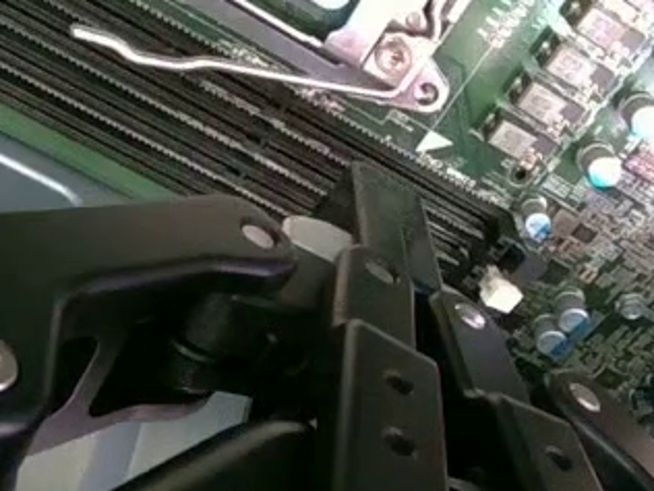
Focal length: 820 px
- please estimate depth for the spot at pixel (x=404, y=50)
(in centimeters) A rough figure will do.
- roughly 18 centimeters
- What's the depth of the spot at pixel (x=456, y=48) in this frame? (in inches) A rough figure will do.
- roughly 7 inches
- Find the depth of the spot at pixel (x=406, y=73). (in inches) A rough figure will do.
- roughly 7 inches
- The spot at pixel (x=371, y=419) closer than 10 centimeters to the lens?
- yes
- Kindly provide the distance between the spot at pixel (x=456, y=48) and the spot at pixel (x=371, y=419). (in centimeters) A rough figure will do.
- roughly 12 centimeters
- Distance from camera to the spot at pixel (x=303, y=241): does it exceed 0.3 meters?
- no
